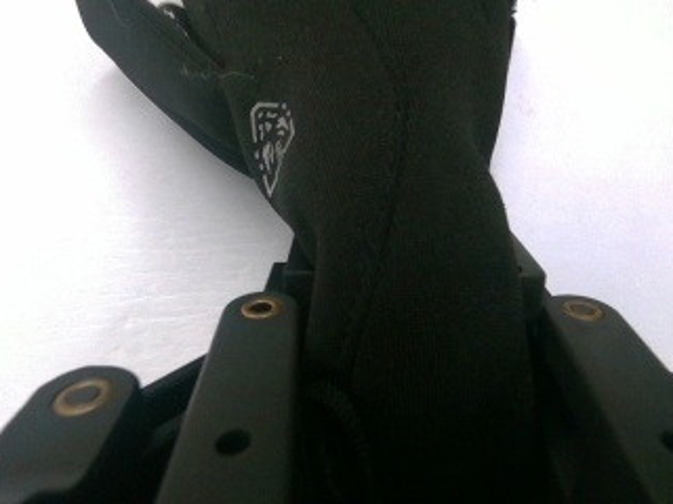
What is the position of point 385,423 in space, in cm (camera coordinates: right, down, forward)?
(0.8, 2.6, 6.8)

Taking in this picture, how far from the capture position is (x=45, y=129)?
12.4 cm

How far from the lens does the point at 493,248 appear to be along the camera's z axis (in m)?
0.070

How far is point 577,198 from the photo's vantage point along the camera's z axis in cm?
11.9

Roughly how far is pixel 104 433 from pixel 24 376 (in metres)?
0.072

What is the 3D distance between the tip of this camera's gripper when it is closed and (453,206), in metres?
0.037

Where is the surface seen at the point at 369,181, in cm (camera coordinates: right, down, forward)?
(0.5, -1.1, 7.2)

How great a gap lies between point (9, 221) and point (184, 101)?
57 millimetres

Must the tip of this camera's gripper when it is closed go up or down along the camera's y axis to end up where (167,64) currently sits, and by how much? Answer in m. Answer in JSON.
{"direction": "up", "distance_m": 0.036}

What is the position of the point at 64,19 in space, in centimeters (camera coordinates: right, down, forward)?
(-7.6, -6.5, 13.2)

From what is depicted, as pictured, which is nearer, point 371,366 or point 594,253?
point 371,366

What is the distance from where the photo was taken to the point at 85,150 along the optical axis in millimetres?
123

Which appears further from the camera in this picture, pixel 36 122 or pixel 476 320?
pixel 36 122

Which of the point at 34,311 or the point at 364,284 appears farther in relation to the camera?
the point at 34,311

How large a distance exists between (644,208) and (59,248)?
0.152 meters

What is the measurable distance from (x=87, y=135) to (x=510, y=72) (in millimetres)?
117

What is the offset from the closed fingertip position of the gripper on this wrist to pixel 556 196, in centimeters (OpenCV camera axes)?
(4.7, -1.0, 1.2)

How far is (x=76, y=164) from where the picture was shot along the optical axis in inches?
4.81

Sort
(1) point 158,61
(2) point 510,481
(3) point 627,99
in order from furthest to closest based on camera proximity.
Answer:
(3) point 627,99
(1) point 158,61
(2) point 510,481

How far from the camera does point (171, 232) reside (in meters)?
0.118

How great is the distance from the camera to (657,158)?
0.121 meters

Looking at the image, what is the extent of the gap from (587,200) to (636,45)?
0.053m

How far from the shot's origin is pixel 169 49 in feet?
0.324

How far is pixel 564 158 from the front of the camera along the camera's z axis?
0.396ft

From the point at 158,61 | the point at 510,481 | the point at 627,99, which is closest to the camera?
the point at 510,481

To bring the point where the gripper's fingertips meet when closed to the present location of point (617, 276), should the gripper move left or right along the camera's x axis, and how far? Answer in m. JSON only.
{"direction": "right", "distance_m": 0.062}

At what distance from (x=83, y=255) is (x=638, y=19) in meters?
0.169
